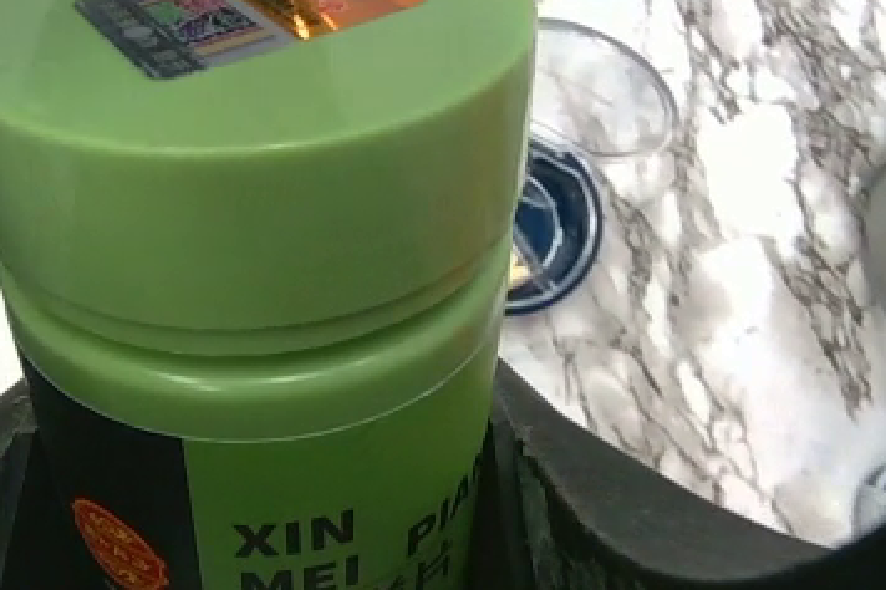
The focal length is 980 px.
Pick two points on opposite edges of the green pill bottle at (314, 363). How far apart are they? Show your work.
True size ≈ 4.1 cm
Endpoints: (24, 357), (495, 367)
Size in pixels = √((495 − 24)² + (367 − 357)²) = 471 px
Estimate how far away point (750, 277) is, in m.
0.376
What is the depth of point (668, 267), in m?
0.376
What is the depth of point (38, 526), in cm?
10.4
